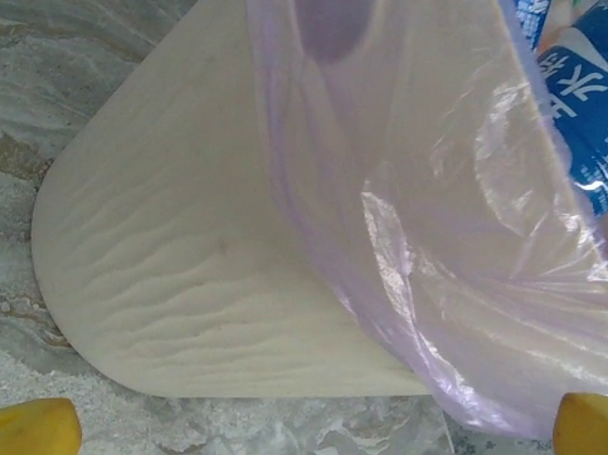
Give the 3D distance separating the spot at pixel [74, 298] and the spot at pixel [115, 29]. (Unit: metres)
0.248 metres

Depth reading at the spot at pixel [205, 68] in metres?
0.181 metres

Which is the far one, the spot at pixel [115, 29] or the spot at pixel [184, 375]?
The spot at pixel [115, 29]

Quick one: depth of the spot at pixel [86, 345] in metres?
0.296 metres

distance from camera to the spot at pixel [74, 298] in metres?
0.276 metres

